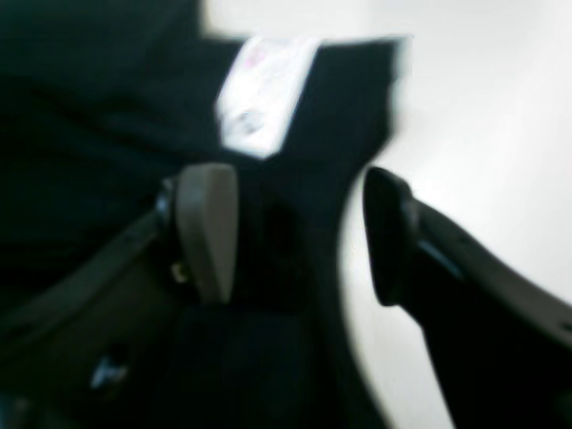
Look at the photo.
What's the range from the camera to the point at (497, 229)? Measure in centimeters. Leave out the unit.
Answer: 18.4
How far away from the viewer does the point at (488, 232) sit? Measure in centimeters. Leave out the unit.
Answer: 18.3
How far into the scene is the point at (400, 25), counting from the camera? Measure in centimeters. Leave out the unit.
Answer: 19.6
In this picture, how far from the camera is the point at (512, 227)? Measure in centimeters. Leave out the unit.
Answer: 18.5
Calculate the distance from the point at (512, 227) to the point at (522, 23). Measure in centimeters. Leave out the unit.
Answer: 13.6
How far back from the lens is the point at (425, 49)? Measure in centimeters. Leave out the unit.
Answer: 19.4
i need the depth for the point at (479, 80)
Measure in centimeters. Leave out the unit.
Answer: 19.3
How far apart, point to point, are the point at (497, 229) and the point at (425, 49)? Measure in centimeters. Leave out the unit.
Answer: 11.6
